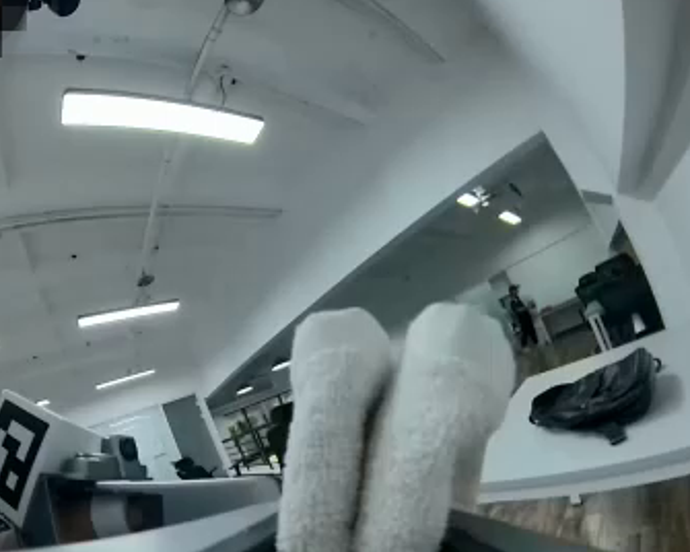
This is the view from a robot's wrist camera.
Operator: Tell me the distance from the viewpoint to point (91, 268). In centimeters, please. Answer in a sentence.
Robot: The range from the camera to point (91, 268) is 336cm.
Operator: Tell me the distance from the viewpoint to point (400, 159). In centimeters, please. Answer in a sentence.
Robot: The range from the camera to point (400, 159) is 281cm.
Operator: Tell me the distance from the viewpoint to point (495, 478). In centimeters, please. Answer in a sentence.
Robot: The range from the camera to point (495, 478) is 59cm.
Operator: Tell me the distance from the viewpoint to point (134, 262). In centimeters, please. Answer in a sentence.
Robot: The range from the camera to point (134, 262) is 374cm.
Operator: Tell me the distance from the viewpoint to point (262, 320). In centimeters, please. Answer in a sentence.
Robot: The range from the camera to point (262, 320) is 461cm.
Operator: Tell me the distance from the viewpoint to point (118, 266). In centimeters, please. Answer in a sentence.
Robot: The range from the camera to point (118, 266) is 362cm.
